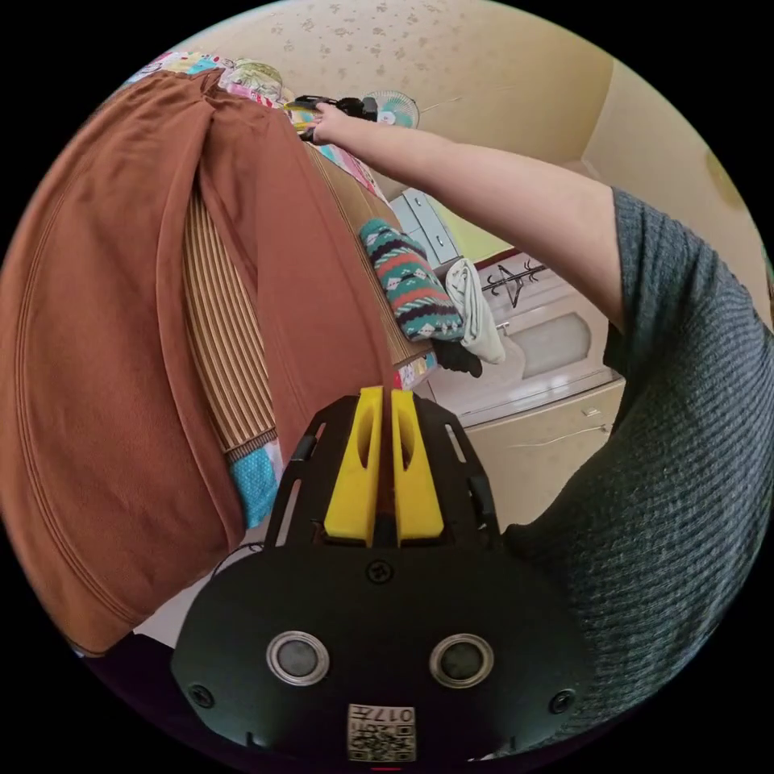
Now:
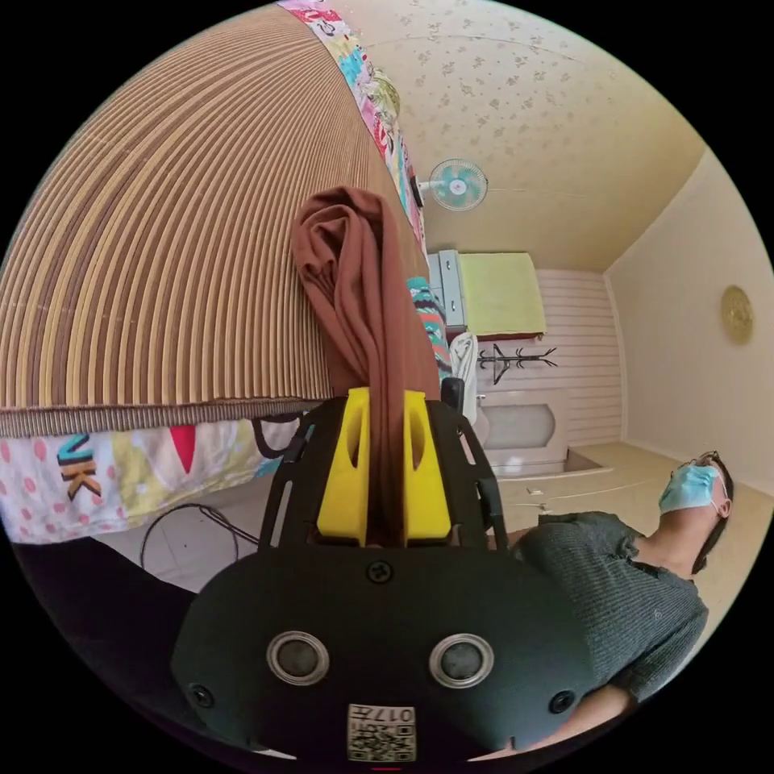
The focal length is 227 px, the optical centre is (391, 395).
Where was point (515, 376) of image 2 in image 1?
[532, 292]
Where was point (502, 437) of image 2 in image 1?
[540, 360]
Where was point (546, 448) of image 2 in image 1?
[588, 359]
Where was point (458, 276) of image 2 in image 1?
[432, 209]
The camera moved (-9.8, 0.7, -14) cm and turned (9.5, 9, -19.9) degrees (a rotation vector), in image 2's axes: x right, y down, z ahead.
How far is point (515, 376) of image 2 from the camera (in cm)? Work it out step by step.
Match in image 1: (532, 292)
Lens distortion: too large to triangulate
Estimated depth ≈ 284.2 cm
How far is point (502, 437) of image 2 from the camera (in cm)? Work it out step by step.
Match in image 1: (540, 360)
Lens distortion: too large to triangulate
Estimated depth ≈ 295.8 cm
